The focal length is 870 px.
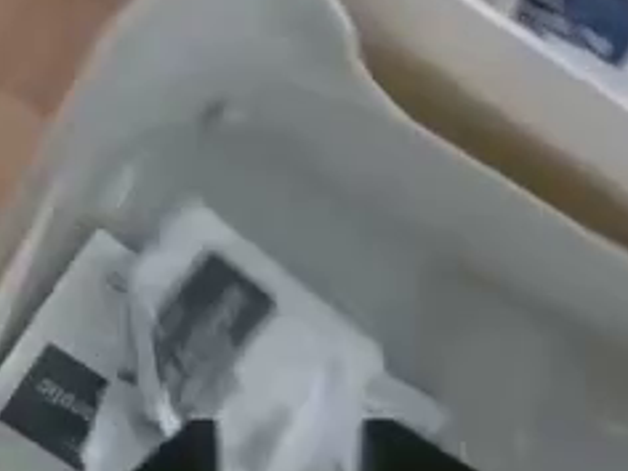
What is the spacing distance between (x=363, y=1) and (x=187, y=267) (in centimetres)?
7.5

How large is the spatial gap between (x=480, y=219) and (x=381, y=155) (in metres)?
0.027

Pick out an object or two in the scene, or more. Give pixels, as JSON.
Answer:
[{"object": "clear tray", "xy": [230, 22]}]

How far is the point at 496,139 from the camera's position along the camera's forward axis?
159 mm

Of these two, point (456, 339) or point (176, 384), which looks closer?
point (176, 384)

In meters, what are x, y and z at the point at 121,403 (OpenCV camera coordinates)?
(-0.042, 0.036, 0.182)

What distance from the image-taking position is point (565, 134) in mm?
147

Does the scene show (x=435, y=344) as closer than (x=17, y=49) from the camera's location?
No

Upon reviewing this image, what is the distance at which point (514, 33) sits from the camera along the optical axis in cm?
12.8

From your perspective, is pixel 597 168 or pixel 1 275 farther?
pixel 597 168

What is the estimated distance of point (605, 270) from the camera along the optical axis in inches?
7.40

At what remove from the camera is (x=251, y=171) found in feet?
0.640

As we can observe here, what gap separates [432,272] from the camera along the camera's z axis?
20.8 centimetres

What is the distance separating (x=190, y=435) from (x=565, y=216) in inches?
3.98

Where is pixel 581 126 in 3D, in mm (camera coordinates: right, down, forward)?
(41, -17, 142)

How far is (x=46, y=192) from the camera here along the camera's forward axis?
0.120 m

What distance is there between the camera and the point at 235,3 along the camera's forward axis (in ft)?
0.431
